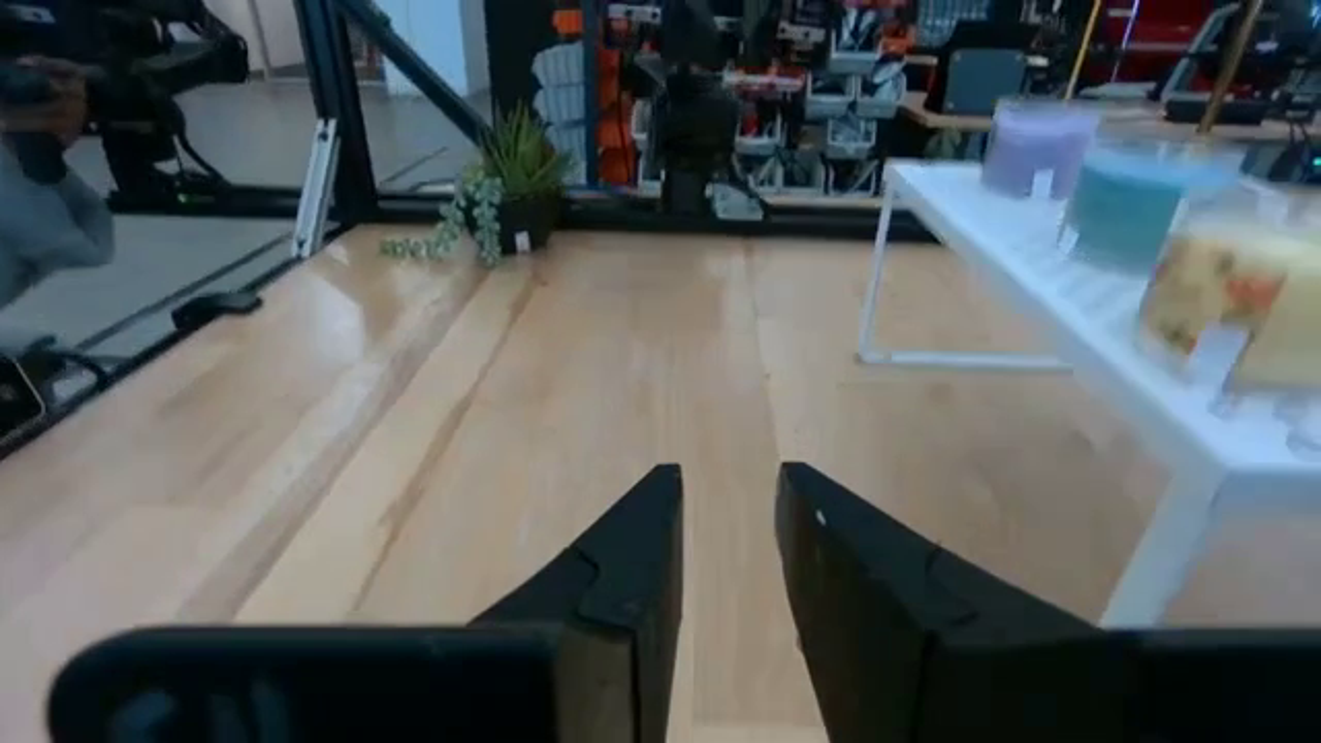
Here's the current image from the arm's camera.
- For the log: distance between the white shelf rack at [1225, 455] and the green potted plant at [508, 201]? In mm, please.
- 553 mm
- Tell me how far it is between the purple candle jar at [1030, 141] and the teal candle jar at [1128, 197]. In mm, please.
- 108 mm
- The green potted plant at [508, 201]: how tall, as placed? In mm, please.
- 115 mm
